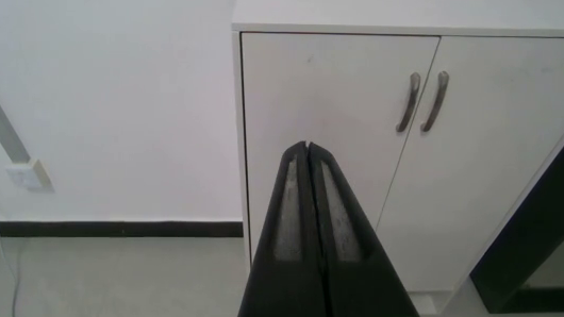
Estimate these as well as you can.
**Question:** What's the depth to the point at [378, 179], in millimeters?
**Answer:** approx. 579 millimeters

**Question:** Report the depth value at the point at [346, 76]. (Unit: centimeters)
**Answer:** approx. 44.9 centimeters

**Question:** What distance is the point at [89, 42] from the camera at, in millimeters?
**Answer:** approx. 687 millimeters

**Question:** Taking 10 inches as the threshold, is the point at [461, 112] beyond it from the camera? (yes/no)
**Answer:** yes

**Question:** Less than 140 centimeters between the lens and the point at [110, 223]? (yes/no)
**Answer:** yes

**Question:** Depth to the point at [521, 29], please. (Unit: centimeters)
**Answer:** approx. 42.5 centimeters

